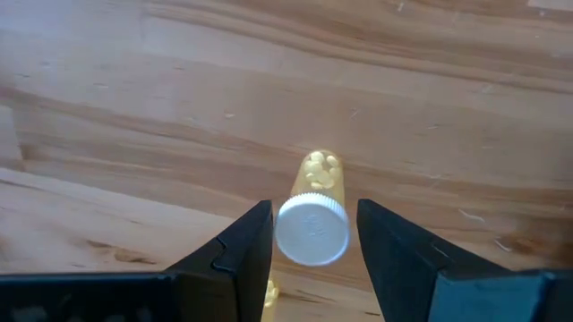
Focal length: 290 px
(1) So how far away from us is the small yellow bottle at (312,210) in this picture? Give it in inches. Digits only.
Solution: 4.1
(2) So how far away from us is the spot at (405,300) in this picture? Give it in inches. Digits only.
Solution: 2.8
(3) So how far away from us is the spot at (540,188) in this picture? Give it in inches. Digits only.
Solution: 6.0
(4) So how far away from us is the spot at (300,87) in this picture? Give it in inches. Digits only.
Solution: 5.8
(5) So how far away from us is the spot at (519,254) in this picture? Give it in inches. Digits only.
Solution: 6.6
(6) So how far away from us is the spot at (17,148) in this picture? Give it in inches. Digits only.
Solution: 7.2
